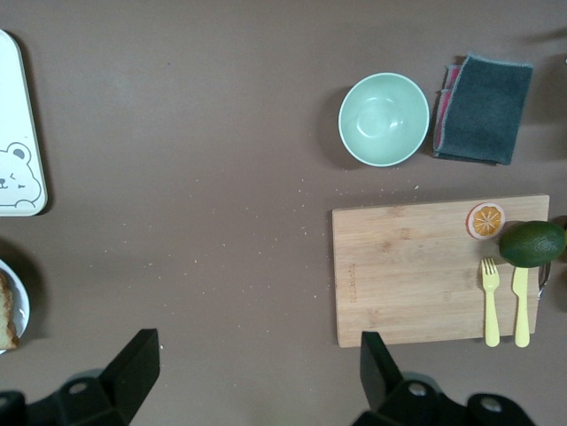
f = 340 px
Okay, point (140, 292) versus the green avocado near (532, 244): which one's closer to the camera? -> the green avocado near (532, 244)
Give the depth of the orange slice near (485, 221) relative to the camera. -> 519 mm
From the camera's point of view, which is nearer: point (202, 399) or point (445, 148)? -> point (445, 148)
how far away is point (80, 108) from the camera in this shot -> 501 mm
Is it more than 330 mm from the camera to point (326, 138)? -> yes
How far is point (24, 310) from me, looking through this camera? -> 551 mm
Find the real distance, not the image one, between the green avocado near (532, 244) and point (326, 138). -> 325 mm
